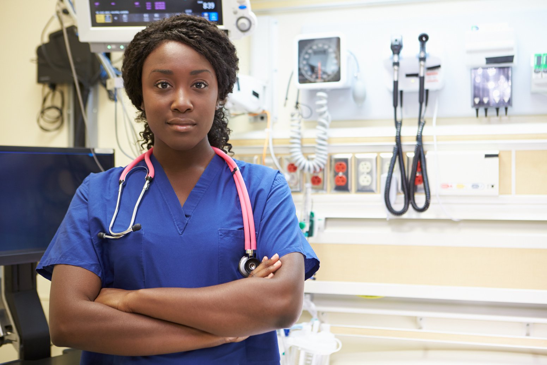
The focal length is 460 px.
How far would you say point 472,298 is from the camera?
70.6 inches

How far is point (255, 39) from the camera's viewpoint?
2.11m

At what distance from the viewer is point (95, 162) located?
64.5 inches

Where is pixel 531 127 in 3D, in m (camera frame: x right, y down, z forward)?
(0.98, -0.21, 1.75)

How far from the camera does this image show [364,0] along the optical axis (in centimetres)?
198

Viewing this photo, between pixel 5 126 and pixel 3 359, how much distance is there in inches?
44.5

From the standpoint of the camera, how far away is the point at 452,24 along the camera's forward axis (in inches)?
74.2

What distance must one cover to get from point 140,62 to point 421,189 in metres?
1.24

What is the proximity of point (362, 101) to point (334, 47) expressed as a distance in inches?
10.4

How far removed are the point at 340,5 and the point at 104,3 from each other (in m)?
1.00

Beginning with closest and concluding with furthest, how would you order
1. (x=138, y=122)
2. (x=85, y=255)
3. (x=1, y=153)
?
(x=85, y=255), (x=138, y=122), (x=1, y=153)

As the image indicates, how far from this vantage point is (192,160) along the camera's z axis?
1.07 m

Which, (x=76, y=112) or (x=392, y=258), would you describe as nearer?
(x=392, y=258)

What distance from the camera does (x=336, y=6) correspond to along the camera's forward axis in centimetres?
203

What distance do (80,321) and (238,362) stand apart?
12.7 inches

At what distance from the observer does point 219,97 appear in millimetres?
1094

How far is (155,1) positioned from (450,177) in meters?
1.25

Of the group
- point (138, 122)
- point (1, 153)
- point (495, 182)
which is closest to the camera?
point (138, 122)

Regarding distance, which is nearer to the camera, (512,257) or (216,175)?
(216,175)

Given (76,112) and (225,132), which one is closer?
(225,132)

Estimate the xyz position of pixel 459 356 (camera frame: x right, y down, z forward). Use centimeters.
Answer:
(73, 68, 180)

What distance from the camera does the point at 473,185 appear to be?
1769 millimetres

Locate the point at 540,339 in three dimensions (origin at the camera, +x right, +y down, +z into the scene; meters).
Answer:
(1.00, 0.59, 1.73)
